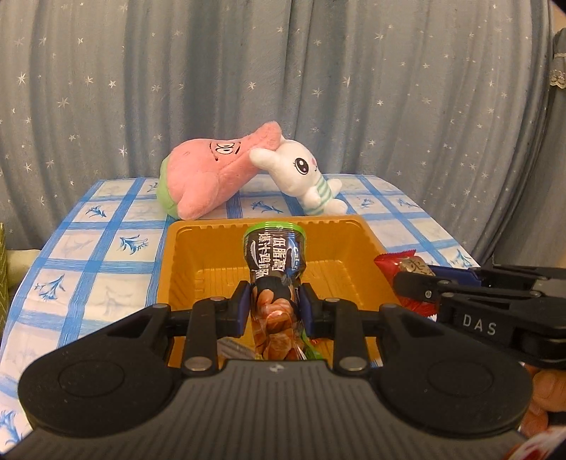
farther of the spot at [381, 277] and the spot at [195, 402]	The spot at [381, 277].
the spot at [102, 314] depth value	26.4 cm.
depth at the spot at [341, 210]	44.0 cm.
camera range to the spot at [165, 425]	3.7 cm.
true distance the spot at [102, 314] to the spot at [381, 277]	35.2 cm.
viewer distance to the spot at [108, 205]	46.8 cm.
